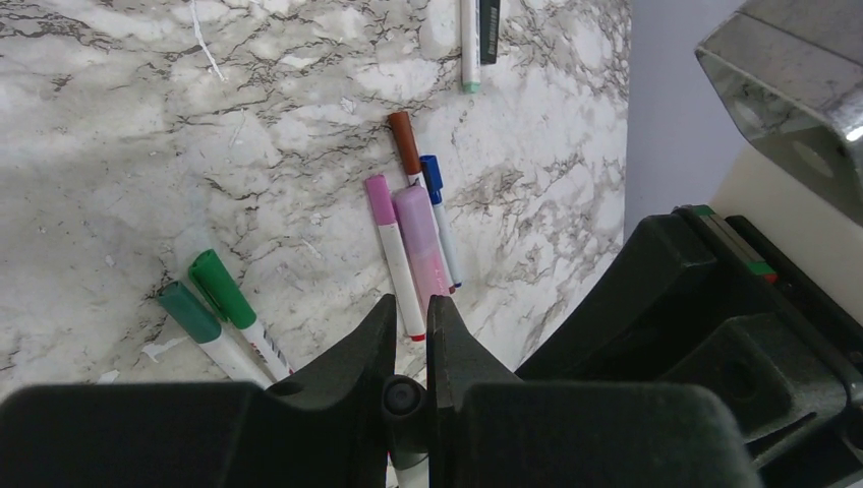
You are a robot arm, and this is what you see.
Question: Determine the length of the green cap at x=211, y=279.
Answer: ~4.1 centimeters.

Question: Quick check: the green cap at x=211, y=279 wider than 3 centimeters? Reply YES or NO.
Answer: NO.

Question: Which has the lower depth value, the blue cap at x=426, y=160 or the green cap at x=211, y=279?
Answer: The green cap.

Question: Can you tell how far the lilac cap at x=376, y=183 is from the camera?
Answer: ~26.9 centimeters.

